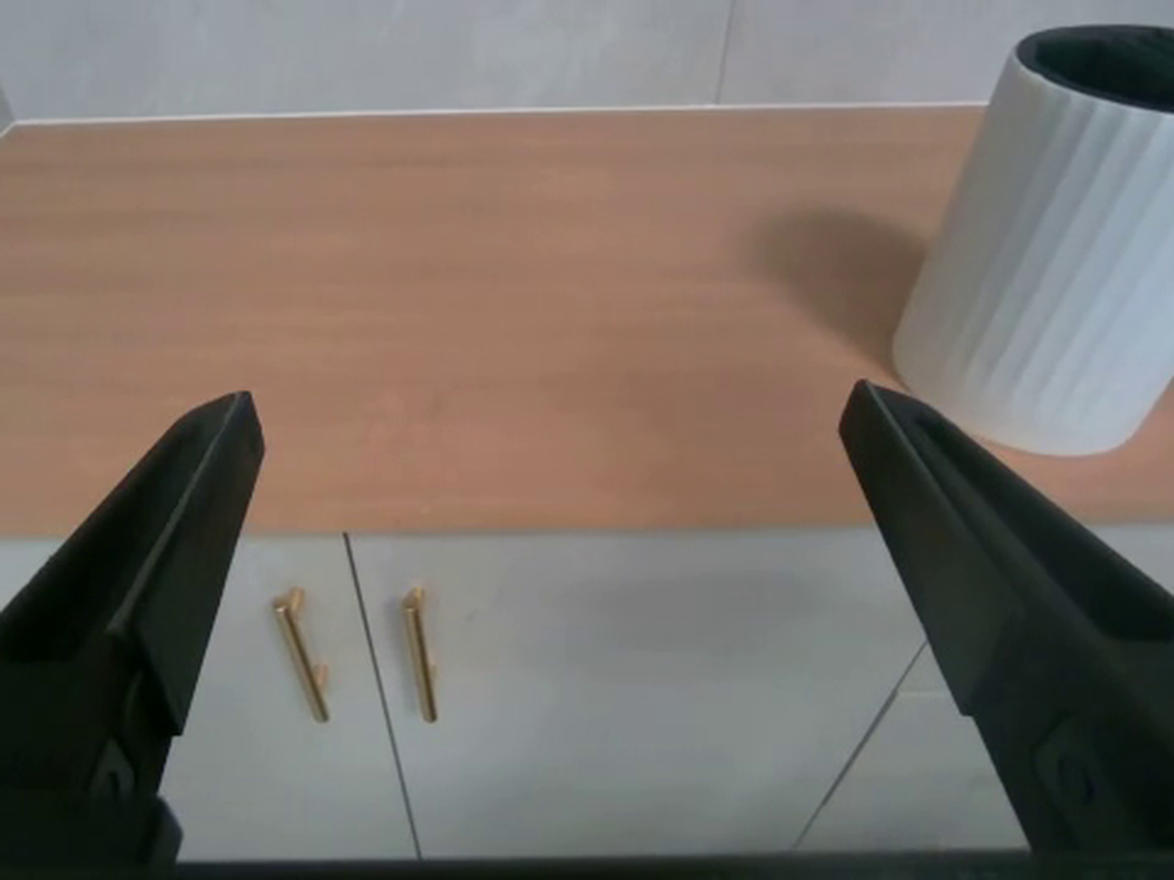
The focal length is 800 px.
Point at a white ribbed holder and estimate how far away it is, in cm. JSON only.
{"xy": [1116, 206], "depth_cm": 37.6}
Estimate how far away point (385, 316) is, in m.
0.585
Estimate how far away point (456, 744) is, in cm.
68.8
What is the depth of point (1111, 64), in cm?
41.1
